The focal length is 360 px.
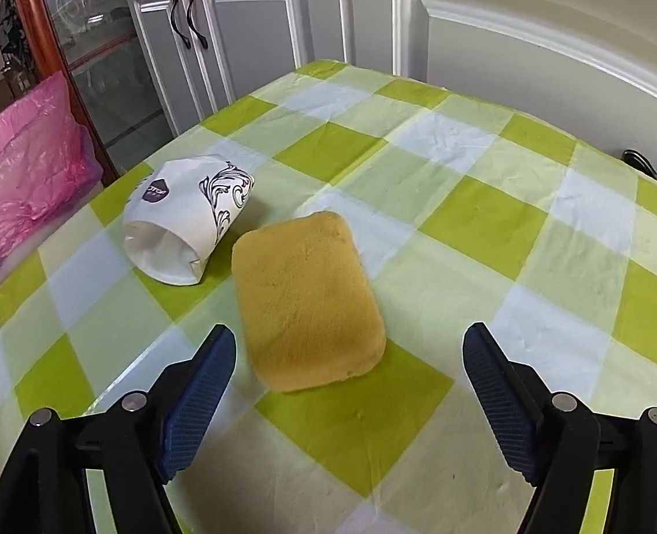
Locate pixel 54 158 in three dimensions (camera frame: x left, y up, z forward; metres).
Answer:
(0.229, 0.082, 0.220)

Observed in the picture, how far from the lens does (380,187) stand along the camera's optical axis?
0.200 m

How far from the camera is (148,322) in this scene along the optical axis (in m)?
0.162

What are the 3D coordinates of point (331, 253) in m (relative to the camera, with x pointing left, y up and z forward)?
(-0.001, 0.005, 0.136)

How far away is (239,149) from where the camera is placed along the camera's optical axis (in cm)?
24.3

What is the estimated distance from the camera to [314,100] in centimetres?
27.6

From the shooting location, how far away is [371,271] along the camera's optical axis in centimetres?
16.6

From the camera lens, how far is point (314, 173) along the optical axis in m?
0.214

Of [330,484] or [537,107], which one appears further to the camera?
[537,107]

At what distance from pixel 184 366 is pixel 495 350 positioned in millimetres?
89

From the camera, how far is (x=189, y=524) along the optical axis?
104 mm

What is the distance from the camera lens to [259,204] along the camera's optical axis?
20.3cm

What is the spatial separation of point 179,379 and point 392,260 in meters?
0.113

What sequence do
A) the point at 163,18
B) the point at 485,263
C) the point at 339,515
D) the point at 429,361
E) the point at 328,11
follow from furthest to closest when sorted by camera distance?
the point at 163,18, the point at 328,11, the point at 485,263, the point at 429,361, the point at 339,515

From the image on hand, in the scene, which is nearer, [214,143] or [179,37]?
[214,143]

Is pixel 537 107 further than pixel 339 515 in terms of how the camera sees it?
Yes

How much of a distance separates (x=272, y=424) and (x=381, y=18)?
36.0 centimetres

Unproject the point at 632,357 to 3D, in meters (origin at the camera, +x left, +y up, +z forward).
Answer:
(-0.139, -0.046, 0.117)

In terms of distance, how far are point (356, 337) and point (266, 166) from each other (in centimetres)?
15.0

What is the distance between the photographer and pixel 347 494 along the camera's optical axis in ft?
0.358

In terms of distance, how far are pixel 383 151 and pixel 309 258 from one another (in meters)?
0.120

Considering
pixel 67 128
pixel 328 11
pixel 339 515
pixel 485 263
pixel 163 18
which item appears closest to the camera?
pixel 339 515

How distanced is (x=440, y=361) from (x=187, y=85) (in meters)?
0.808
